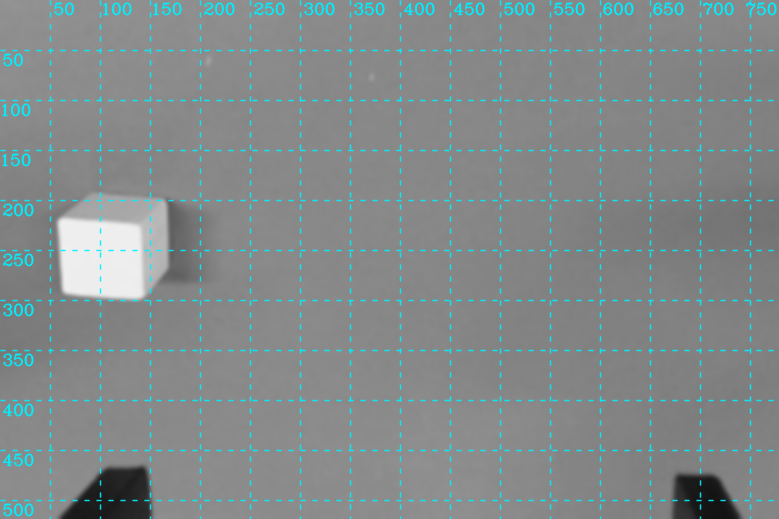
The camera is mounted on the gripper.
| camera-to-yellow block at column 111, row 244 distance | 20.3 inches. |
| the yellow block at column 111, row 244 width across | 2.5 inches. |
